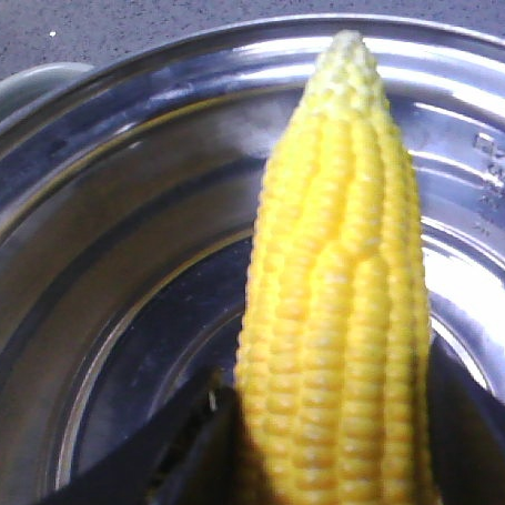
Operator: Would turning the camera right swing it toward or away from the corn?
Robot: Toward
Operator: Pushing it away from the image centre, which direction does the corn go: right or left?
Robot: Right
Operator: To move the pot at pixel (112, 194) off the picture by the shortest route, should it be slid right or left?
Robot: Left
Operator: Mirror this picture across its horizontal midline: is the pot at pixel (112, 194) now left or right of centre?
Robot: Left
